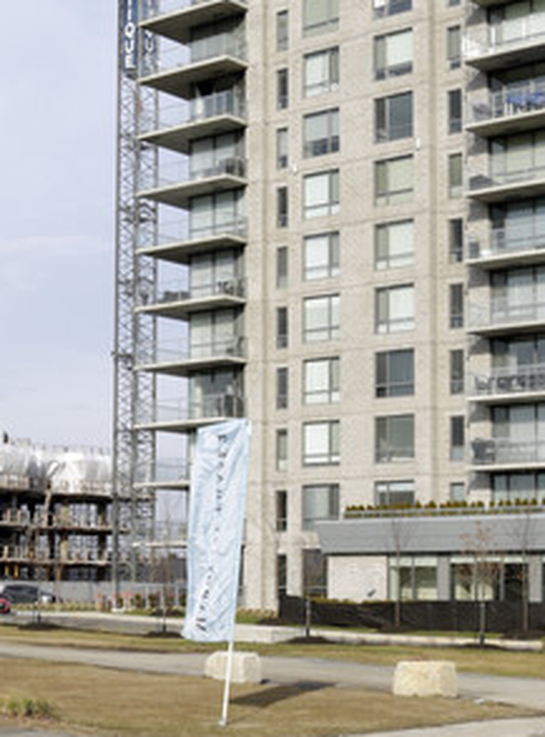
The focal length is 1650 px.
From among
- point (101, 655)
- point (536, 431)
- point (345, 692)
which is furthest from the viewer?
point (536, 431)

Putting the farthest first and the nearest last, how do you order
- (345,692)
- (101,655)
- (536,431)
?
(536,431) → (101,655) → (345,692)

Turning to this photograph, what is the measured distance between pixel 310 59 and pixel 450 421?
16800 millimetres

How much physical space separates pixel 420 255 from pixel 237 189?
11252mm

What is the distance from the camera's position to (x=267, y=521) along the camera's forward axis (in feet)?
230

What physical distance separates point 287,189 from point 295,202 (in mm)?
782

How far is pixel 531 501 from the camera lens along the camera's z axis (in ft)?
198

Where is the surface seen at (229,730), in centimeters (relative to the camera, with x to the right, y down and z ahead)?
(-59, 526, 2484)

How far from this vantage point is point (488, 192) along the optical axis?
62.2 m

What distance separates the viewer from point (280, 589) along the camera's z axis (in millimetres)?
69641

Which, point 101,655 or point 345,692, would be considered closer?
point 345,692

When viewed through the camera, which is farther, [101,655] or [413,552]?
[413,552]

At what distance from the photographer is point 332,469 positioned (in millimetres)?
68097

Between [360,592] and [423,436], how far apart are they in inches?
257

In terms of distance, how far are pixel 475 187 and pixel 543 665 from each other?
25974mm

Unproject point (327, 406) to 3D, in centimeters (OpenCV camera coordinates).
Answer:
(229, 154, 6838)

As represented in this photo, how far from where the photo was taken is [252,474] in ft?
230

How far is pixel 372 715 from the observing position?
2755 cm

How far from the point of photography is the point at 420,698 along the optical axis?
30525 millimetres

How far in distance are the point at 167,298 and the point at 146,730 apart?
50750 mm

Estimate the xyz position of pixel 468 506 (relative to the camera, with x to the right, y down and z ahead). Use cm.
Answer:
(723, 509, 6107)

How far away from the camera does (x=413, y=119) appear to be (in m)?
65.3

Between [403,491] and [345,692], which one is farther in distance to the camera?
[403,491]
